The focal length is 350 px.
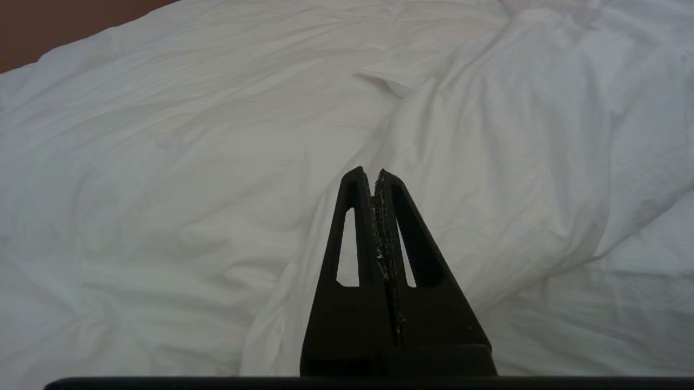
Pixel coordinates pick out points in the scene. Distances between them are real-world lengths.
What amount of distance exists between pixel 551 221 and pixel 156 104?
0.571m

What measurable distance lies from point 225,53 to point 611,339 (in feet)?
2.698

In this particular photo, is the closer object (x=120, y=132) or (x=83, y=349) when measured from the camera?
(x=83, y=349)

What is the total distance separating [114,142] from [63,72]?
0.281m

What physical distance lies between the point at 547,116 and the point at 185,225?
414 mm

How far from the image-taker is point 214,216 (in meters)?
0.405

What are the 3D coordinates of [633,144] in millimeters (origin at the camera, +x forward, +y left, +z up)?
(350, -290, 56)

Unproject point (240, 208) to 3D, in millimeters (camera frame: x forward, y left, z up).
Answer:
(406, 122, -10)

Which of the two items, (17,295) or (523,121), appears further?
(17,295)

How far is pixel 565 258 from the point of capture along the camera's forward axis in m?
0.356

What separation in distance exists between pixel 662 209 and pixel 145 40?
95.9 centimetres

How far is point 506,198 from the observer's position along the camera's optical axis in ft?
1.129

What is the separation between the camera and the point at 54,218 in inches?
18.09

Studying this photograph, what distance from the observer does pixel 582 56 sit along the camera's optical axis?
0.382 meters

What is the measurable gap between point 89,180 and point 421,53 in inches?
23.88

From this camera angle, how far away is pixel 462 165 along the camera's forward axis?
356 mm

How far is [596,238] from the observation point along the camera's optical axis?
0.359 m

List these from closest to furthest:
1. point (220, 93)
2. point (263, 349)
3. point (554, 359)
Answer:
1. point (263, 349)
2. point (554, 359)
3. point (220, 93)

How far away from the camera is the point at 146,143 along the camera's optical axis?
1.552 feet

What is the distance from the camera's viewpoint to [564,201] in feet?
1.141

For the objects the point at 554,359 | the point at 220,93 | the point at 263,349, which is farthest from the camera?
the point at 220,93

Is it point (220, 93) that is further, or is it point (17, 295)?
point (220, 93)

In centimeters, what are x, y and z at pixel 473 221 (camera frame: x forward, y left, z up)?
(33.5, -12.2, -2.1)
